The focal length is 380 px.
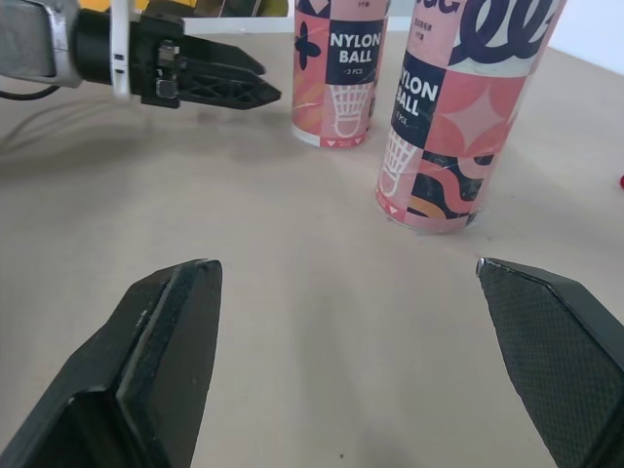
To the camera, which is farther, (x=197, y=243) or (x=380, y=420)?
(x=197, y=243)

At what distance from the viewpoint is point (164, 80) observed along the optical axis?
0.264 meters

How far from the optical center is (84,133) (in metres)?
0.304

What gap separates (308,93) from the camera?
0.284 m

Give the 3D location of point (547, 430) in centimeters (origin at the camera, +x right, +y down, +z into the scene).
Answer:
(4.6, 3.8, 7.4)

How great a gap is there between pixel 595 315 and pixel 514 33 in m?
0.143

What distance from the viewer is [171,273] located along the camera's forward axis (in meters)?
0.080

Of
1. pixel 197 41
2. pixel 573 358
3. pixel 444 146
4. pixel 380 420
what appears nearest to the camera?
pixel 573 358

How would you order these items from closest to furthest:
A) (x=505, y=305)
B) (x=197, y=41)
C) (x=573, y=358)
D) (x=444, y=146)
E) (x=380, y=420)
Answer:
(x=573, y=358), (x=505, y=305), (x=380, y=420), (x=444, y=146), (x=197, y=41)

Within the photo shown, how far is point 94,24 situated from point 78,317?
19.8 cm

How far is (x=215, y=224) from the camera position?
229mm

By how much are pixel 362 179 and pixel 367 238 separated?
6.7 cm

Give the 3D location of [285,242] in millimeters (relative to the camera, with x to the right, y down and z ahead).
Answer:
(-16, 4, 222)

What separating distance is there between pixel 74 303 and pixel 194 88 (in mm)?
169

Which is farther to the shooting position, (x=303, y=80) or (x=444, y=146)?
(x=303, y=80)

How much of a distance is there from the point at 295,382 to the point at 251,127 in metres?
0.243

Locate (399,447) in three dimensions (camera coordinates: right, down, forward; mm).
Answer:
(31, 78, 140)

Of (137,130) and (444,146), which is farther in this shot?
(137,130)

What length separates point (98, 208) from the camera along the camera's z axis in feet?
0.761

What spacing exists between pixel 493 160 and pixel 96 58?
10.33 inches

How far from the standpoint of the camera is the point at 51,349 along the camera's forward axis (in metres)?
0.159

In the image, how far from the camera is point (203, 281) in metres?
0.084

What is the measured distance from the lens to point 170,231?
221 millimetres
